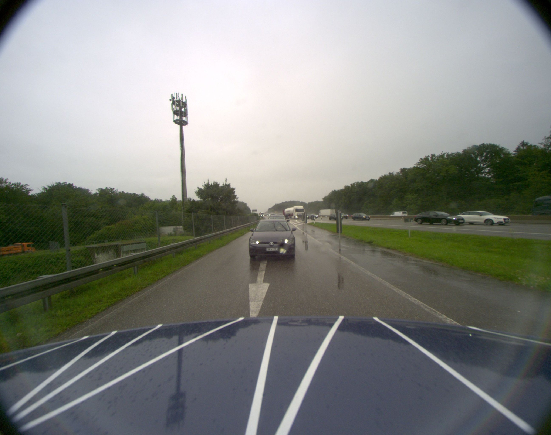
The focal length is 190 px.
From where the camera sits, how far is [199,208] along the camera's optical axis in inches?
966

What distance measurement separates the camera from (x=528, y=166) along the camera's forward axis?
6047 cm

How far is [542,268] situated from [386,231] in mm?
8932

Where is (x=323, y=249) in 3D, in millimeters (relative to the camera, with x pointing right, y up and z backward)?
(2338, -1491, -9757)

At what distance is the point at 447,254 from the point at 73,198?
91.8 metres

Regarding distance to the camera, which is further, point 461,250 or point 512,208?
point 512,208

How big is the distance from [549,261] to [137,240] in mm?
51901

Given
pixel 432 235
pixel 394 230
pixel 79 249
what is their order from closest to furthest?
pixel 432 235 < pixel 394 230 < pixel 79 249

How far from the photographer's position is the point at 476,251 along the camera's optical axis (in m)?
7.78

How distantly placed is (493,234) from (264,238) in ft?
42.7

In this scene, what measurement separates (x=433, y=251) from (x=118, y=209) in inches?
3966

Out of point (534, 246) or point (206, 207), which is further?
point (206, 207)

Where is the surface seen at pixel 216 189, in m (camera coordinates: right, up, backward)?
(-7.62, 3.76, -24.56)

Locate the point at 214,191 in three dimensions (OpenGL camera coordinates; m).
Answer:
(-7.97, 3.62, -24.69)

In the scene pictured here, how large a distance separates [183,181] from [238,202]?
4550 centimetres

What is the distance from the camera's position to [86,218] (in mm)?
65644

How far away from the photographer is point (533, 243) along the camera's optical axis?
7.53 metres

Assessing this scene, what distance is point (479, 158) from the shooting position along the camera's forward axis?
75.8 meters

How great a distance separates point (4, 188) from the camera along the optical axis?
46.3 metres

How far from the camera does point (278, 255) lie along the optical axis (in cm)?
655

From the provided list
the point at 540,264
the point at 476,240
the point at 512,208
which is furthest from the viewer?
the point at 512,208

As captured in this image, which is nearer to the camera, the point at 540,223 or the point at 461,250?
the point at 461,250

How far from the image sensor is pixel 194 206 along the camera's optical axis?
24.3 m
